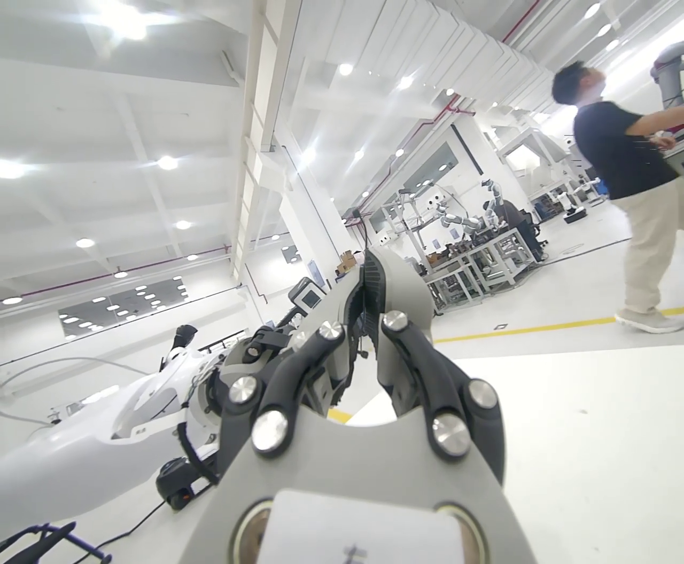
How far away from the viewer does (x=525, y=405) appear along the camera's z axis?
0.421m

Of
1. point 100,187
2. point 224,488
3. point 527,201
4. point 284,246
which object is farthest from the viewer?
point 284,246

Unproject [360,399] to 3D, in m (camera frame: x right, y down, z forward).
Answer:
(-0.021, 1.450, 2.540)

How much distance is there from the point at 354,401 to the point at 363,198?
525.9cm

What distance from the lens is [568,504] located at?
0.254m

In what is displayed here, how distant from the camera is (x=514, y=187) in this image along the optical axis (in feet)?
17.803

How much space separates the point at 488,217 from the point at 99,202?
6208mm

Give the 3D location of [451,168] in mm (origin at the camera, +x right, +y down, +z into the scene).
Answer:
(2267, -2437, 6054)

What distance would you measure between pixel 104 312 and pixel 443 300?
738.4cm

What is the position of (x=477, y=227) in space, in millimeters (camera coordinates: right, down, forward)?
(1912, -599, 3927)

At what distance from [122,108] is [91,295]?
4.535 m

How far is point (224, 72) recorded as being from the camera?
2.897 meters

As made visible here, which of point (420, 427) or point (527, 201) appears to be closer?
point (420, 427)

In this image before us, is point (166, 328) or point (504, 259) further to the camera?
point (166, 328)

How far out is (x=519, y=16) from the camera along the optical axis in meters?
3.801

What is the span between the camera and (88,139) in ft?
9.456

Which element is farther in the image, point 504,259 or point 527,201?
point 527,201

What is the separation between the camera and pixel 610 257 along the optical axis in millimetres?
2882

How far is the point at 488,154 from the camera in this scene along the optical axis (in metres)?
5.589

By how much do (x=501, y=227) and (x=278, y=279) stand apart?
17.107 ft

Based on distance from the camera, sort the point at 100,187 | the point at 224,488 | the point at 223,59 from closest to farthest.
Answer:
the point at 224,488 < the point at 223,59 < the point at 100,187

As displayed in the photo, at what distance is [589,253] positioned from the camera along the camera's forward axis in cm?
336.6

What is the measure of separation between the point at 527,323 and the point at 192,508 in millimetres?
3346
